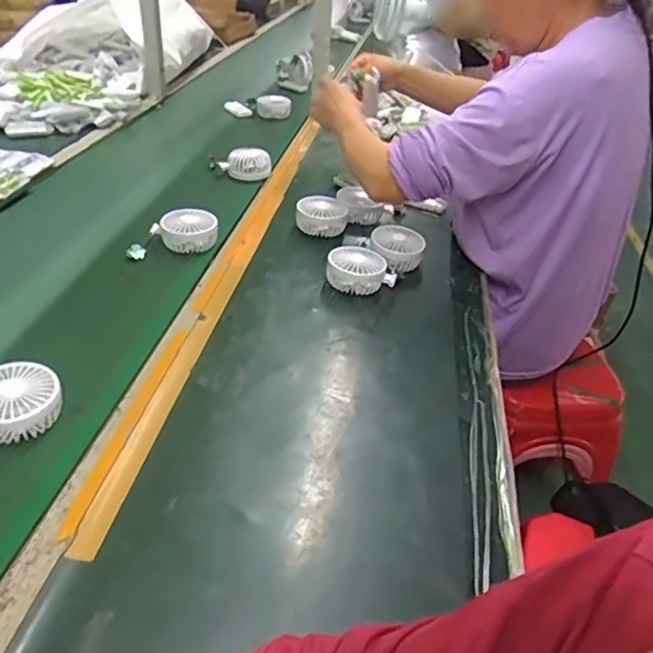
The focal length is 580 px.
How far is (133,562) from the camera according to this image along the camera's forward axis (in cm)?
49.2

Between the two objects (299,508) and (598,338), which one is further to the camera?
(598,338)

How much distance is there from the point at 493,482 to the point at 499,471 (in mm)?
29

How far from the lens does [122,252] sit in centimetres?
87.6

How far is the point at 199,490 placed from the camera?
1.816 feet

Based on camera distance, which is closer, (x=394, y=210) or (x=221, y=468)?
(x=221, y=468)

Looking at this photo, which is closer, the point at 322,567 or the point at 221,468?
the point at 322,567

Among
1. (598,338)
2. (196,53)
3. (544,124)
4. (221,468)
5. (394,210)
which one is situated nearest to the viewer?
(221,468)

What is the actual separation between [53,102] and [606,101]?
1.165 metres

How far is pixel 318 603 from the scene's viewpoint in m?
0.488

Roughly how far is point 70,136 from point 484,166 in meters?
0.908

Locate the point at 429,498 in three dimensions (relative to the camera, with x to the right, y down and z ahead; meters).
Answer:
(0.103, 0.172, 0.576)

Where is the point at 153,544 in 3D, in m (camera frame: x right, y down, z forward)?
(-0.152, 0.192, 0.506)

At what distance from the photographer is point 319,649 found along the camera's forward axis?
1.233 ft

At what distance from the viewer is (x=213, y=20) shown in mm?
2301

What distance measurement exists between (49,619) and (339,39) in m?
2.630

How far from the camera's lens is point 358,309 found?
82.3 centimetres

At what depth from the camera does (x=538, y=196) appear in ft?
2.723

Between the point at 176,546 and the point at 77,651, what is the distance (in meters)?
0.105

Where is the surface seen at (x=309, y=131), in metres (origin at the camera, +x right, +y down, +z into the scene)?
(-0.043, -0.481, 1.418)

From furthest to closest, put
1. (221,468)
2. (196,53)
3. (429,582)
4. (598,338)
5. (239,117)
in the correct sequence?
(196,53) > (598,338) > (239,117) > (221,468) > (429,582)

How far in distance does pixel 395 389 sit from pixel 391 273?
0.227m

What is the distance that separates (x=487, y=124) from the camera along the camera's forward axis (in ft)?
2.505
